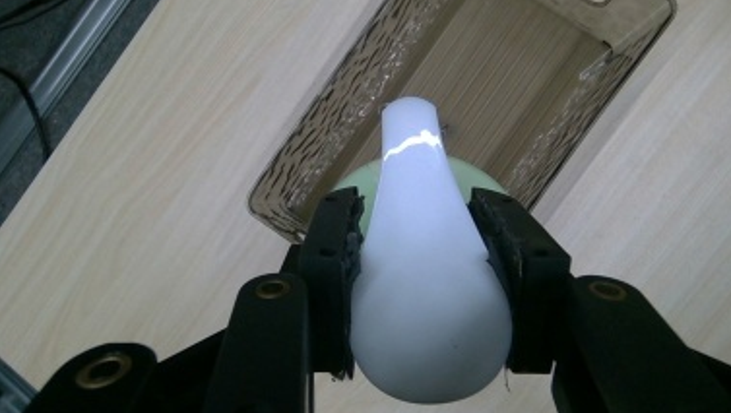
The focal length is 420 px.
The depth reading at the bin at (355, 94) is 0.330 meters.
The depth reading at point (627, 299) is 0.068 meters.
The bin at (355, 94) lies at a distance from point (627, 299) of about 0.287 meters.
